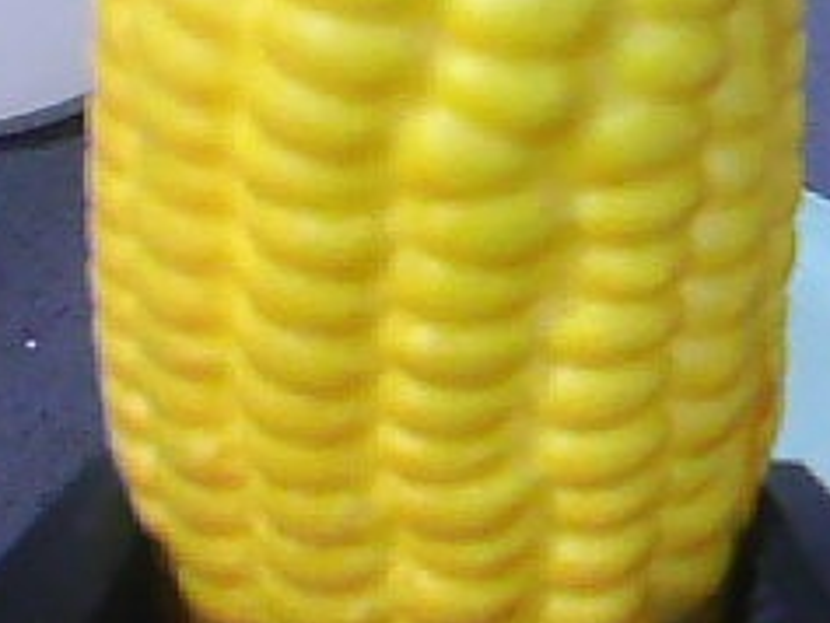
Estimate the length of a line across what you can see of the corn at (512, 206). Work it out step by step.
True span ≈ 3.8 cm
Edge pixels: (92, 206), (793, 206)
Span in the image = 793 − 92 = 701 px
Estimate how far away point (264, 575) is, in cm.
9.6
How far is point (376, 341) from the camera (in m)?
0.087
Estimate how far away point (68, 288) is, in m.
0.701
